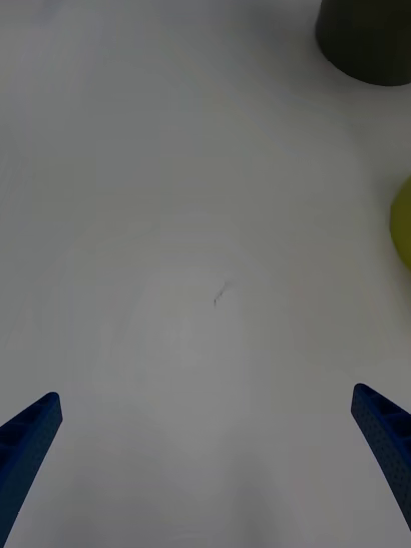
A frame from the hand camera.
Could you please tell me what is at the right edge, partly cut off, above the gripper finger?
A yellow-green rounded object

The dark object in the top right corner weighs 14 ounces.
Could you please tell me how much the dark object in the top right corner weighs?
14 ounces

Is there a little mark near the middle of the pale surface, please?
Yes, there is

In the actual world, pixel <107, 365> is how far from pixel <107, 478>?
83 millimeters.

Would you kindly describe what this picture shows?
A pale, smooth surface with a small scuff near the middle is seen between two blue gripper fingers, with a dark rounded object at the top right and part of a yellow-green one at the right edge.

